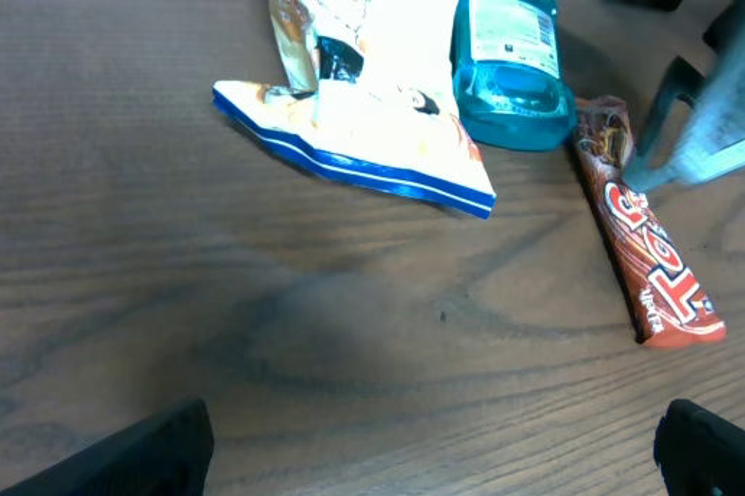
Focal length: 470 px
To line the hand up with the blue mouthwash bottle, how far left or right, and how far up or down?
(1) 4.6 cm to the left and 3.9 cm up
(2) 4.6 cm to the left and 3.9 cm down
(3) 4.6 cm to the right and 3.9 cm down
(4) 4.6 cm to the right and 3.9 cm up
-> 4
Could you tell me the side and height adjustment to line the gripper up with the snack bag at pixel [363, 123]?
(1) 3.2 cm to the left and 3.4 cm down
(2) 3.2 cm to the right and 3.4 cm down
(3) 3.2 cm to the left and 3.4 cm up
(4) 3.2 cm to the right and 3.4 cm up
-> 3
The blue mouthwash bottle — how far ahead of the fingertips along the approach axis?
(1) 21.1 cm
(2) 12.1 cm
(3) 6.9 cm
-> 1
